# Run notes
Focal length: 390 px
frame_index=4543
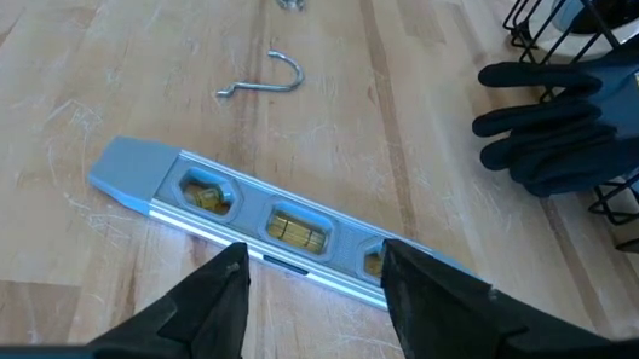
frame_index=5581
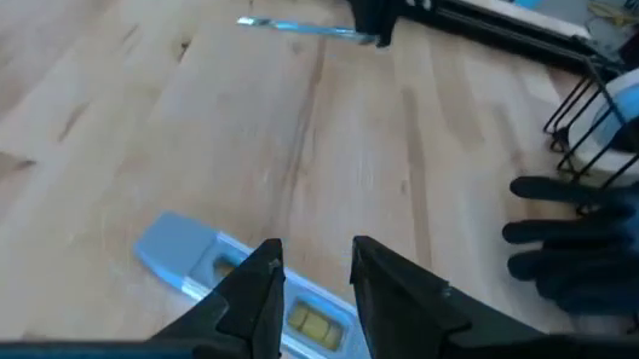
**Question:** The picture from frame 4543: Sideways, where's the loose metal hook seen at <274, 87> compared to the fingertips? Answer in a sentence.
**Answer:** Laterally, the loose metal hook seen at <274, 87> lies away from the gripper tips by 0.5 inches to the left.

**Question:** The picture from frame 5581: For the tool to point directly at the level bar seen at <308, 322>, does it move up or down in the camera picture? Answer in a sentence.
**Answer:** To be aimed dead at the level bar seen at <308, 322>, I should move in my camera view down.

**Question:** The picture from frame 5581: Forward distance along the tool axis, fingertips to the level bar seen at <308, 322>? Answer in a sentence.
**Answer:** The fingertips would draw level with the level bar seen at <308, 322> after a forward move of 3.5 inches.

